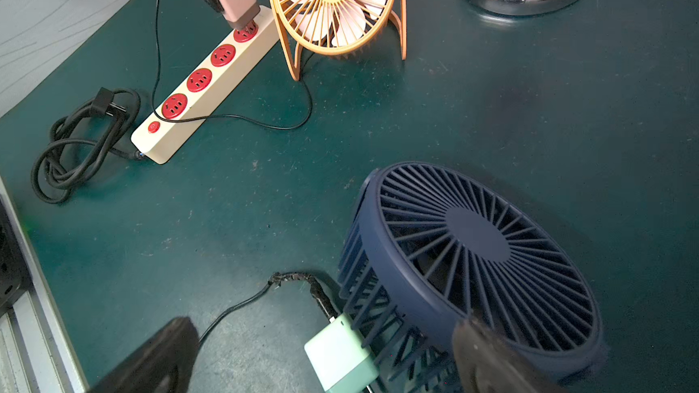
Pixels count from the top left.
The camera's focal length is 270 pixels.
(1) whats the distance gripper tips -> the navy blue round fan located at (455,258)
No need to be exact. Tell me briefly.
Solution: roughly 0.09 m
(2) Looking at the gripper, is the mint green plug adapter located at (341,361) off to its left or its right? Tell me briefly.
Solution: right
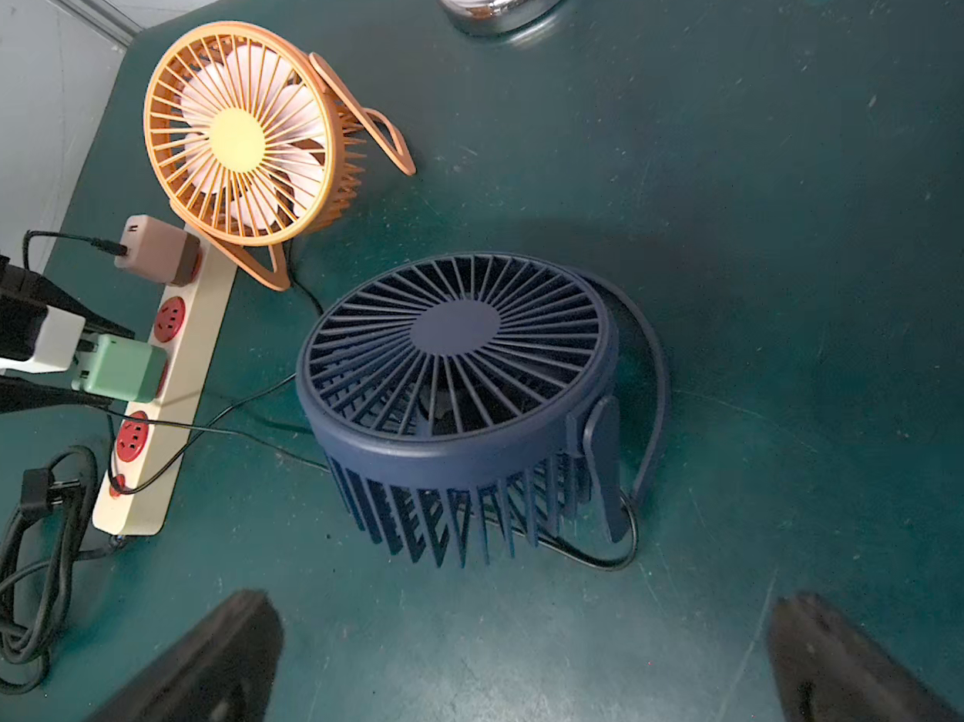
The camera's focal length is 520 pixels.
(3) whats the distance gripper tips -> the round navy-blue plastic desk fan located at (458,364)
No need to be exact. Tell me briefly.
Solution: roughly 0.11 m
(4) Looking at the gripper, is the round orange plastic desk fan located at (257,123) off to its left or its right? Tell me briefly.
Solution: left
